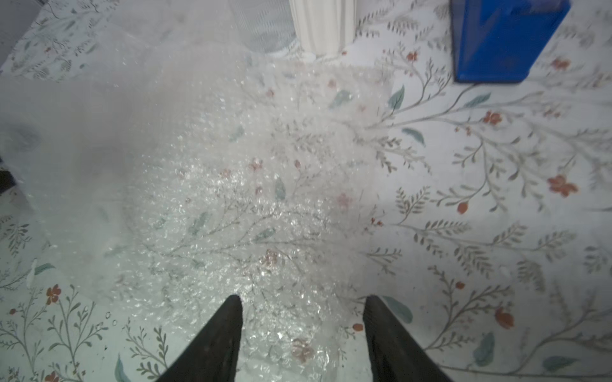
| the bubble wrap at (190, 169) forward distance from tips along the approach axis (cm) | 18 |
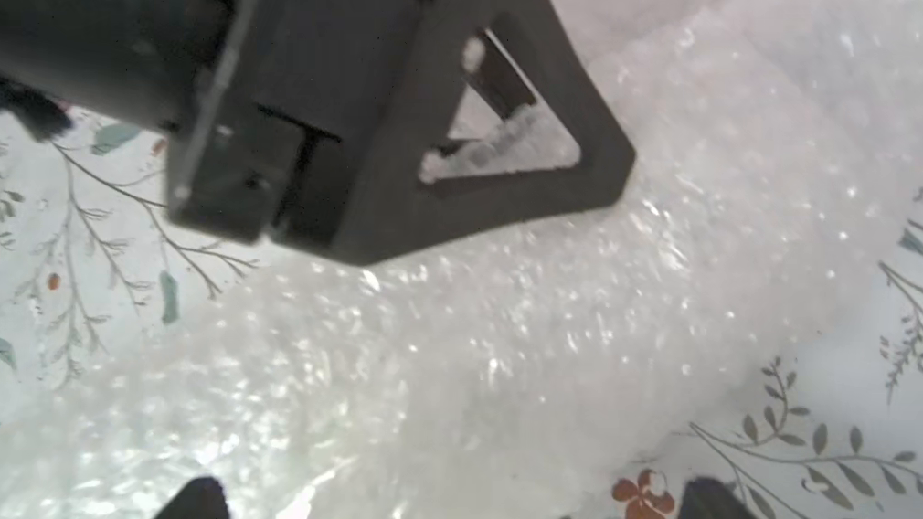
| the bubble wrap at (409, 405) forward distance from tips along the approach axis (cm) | 4 |
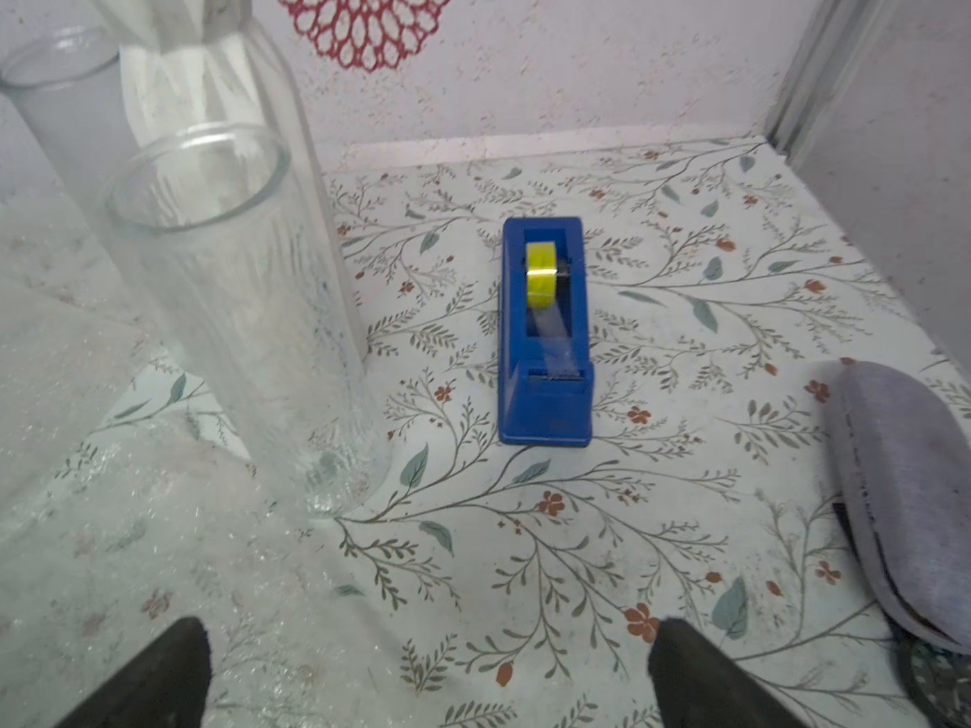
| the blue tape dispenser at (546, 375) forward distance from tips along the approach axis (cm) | 18 |
